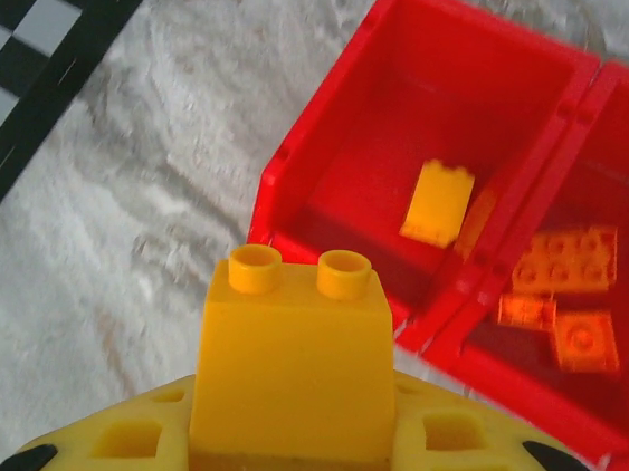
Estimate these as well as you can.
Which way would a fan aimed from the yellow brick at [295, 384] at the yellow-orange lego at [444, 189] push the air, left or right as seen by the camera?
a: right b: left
a
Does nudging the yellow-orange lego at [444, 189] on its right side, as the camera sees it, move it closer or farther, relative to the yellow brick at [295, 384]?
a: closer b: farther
a
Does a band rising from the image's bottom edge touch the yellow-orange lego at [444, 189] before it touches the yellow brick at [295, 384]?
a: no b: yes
a
